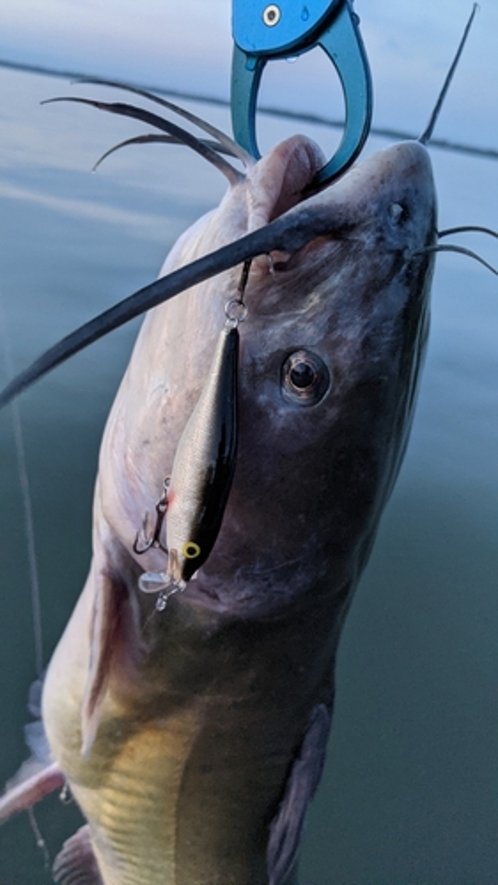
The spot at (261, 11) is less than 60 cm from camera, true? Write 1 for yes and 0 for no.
1
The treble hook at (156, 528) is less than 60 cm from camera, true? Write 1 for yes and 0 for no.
1
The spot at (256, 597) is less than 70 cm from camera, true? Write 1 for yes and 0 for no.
1
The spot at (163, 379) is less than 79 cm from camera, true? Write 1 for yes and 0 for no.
1
